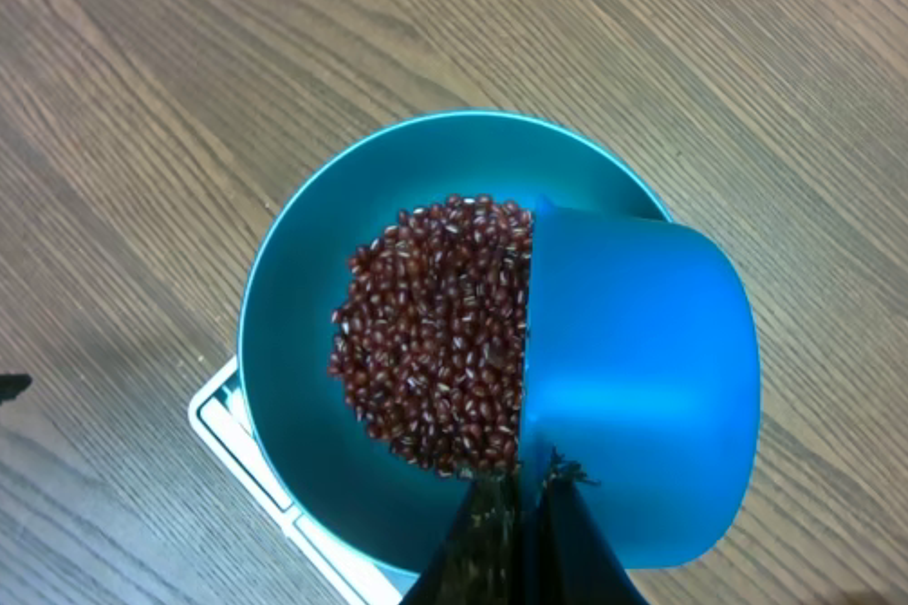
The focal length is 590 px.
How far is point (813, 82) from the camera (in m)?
0.321
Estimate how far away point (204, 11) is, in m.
0.316
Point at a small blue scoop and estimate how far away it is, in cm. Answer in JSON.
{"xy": [641, 398], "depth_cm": 9.6}
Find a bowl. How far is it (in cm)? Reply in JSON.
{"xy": [468, 152], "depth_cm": 23.6}
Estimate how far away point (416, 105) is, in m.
0.316
